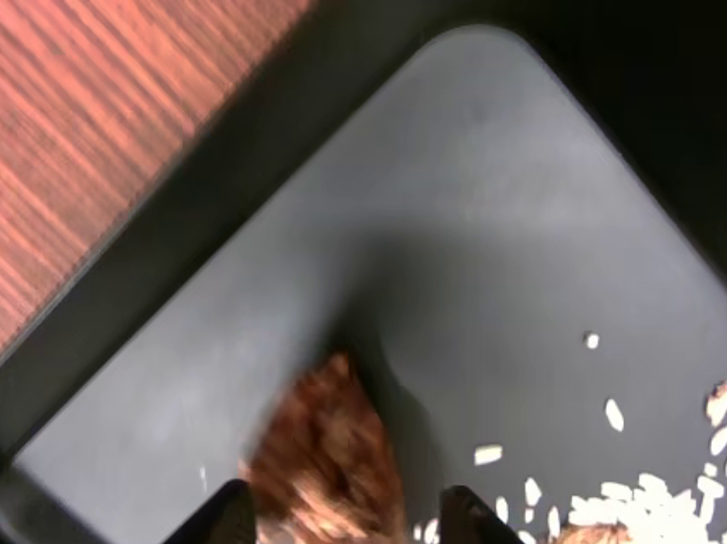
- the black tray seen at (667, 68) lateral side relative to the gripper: right
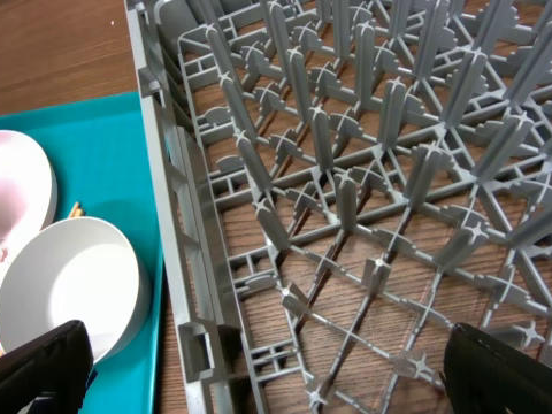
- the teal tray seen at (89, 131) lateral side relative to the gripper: left
